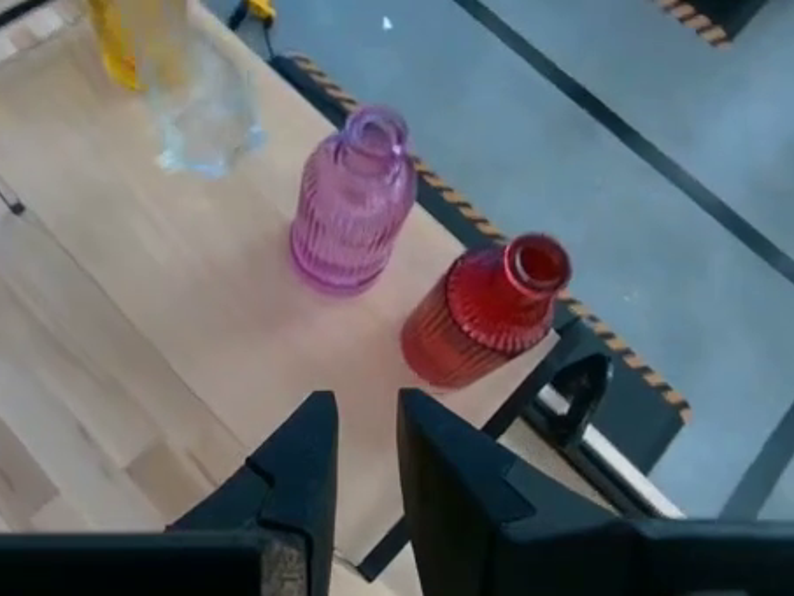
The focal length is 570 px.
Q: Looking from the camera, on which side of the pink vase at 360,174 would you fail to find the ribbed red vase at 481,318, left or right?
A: left
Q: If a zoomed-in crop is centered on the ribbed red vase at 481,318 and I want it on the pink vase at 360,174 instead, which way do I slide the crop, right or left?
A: left
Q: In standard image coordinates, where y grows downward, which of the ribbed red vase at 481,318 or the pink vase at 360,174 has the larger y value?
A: the ribbed red vase
